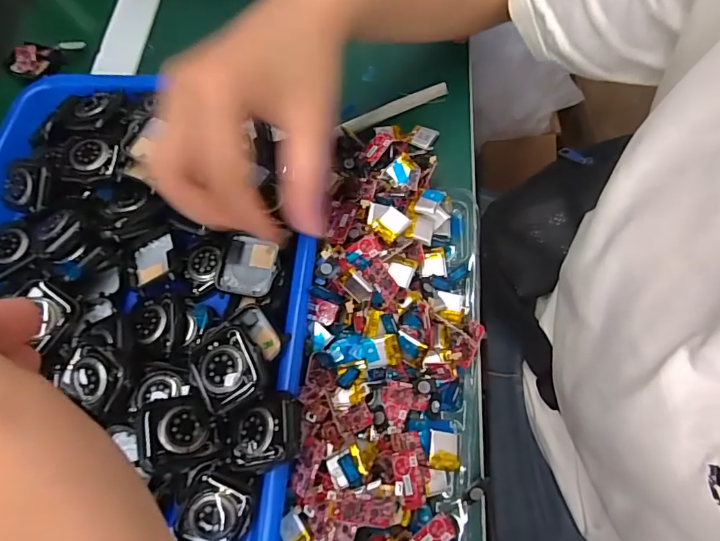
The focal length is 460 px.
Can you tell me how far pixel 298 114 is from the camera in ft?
0.730

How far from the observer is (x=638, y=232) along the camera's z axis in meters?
0.256

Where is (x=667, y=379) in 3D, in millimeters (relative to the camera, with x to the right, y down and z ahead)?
(146, 51, 211)

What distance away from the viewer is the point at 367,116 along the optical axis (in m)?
0.365

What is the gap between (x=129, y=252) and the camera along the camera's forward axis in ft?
1.071

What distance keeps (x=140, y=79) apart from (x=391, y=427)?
31.5cm

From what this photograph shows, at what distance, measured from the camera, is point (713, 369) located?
191mm

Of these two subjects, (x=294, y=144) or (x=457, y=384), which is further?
(x=457, y=384)

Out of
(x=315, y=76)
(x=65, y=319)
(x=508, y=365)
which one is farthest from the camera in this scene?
(x=508, y=365)

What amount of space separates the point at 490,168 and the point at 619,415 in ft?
2.113

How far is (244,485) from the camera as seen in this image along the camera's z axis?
262 millimetres

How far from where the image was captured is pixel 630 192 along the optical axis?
26.2 cm

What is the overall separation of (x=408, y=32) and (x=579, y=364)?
25.6 cm

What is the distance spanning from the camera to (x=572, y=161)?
1.427 feet

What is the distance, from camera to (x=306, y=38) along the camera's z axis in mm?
225

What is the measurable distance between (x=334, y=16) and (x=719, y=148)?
0.197 m

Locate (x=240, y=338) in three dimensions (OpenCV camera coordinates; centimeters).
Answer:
(-6.5, 3.7, 26.7)

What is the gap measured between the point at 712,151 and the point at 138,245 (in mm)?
344

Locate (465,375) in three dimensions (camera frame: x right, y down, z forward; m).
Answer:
(0.067, 0.065, 0.293)

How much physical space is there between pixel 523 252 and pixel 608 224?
139 millimetres

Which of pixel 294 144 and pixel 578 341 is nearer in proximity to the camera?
pixel 294 144

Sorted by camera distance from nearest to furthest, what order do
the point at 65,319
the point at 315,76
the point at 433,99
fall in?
the point at 315,76
the point at 65,319
the point at 433,99

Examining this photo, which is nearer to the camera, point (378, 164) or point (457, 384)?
point (457, 384)
